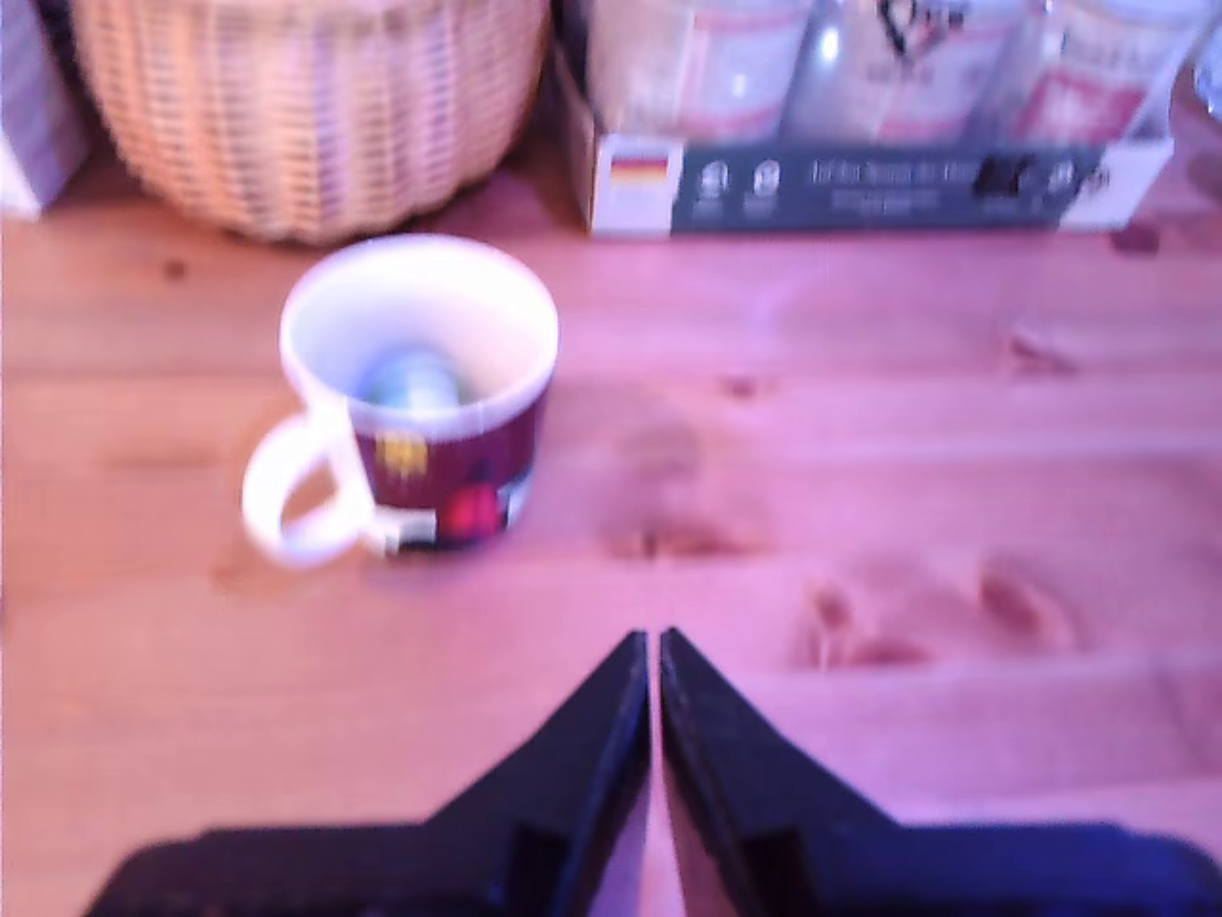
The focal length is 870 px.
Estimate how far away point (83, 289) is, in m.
0.37
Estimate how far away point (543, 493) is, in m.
0.33
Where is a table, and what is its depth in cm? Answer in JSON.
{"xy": [915, 440], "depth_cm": 36.9}
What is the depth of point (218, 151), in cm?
34.5
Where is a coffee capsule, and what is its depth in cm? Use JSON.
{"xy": [409, 379], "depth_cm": 30.8}
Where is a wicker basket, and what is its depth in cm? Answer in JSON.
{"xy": [306, 106], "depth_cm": 33.6}
